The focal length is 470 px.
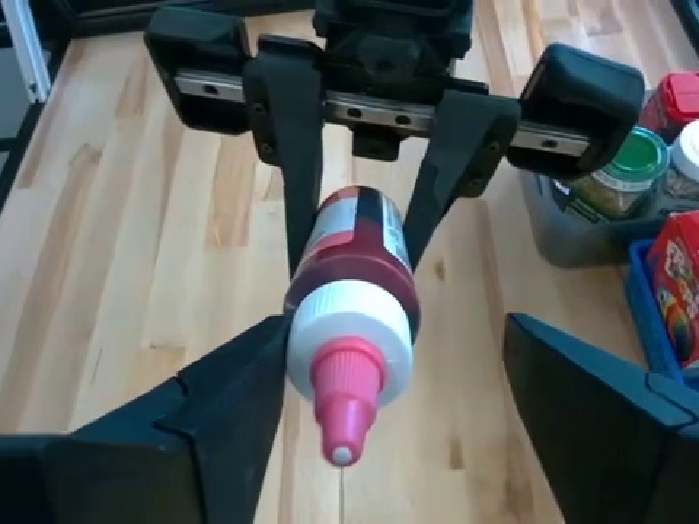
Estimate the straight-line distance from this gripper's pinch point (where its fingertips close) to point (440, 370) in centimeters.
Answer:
26.9

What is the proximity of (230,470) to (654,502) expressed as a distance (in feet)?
0.194

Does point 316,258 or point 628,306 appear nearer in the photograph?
point 316,258

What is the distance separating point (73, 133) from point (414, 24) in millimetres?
493

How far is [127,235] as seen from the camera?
0.462m

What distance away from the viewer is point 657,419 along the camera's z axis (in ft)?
0.197

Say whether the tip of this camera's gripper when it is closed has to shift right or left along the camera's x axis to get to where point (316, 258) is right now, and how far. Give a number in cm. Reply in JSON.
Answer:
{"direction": "left", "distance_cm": 2.1}

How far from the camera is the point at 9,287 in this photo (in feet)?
1.491

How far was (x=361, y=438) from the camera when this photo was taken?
3.20 inches

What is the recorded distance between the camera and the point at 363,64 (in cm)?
18.7

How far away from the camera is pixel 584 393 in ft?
0.246

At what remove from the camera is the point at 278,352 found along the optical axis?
0.095 metres

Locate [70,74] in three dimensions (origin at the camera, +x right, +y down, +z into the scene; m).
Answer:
(-0.341, -0.229, 0.583)

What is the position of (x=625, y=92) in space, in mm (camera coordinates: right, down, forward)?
(99, -61, 166)

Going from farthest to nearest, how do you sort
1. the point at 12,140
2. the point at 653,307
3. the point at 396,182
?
the point at 12,140
the point at 396,182
the point at 653,307

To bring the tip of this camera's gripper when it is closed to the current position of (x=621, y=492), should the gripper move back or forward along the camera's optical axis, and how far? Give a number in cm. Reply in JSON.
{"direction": "back", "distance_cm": 4.2}

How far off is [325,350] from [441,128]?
0.108 metres

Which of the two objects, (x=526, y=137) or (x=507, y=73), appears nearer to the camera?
(x=526, y=137)

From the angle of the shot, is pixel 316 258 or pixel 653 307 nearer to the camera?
pixel 316 258

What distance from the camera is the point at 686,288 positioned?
0.266 metres

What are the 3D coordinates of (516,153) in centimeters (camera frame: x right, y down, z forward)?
(7.7, -5.0, 21.6)

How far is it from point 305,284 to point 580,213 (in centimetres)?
28.3

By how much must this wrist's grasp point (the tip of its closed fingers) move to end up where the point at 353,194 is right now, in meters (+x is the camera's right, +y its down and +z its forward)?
(-0.012, -0.039, 0.038)

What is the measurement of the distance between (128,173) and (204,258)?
0.144 m

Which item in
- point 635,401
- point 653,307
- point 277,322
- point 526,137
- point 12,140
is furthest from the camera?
point 12,140

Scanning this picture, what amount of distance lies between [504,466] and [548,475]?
27.0cm

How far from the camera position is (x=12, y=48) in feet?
2.030
